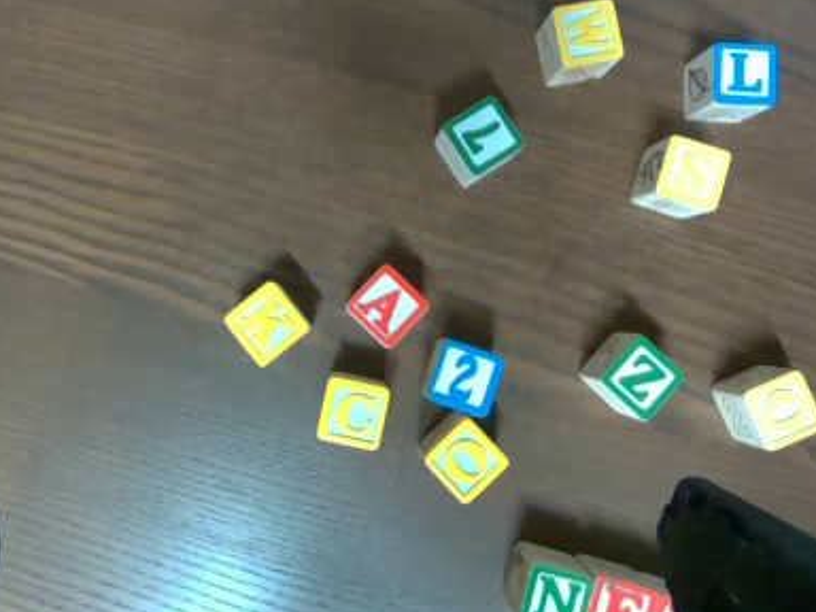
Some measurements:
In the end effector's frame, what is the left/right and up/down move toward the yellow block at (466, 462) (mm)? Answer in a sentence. It's 68 millimetres right and 148 millimetres down in the gripper's frame.
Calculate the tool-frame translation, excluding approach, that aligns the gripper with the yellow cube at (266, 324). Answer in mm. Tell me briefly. The gripper should go 26 millimetres left and 92 millimetres down.
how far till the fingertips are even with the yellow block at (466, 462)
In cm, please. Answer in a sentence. Measured along the approach axis, the fingertips are short of the yellow block at (466, 462) by 18.0 centimetres.
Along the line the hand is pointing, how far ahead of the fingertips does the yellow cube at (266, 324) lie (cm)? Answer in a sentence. For the fingertips to be even with the yellow cube at (266, 324), the arm must advance 21.2 centimetres.
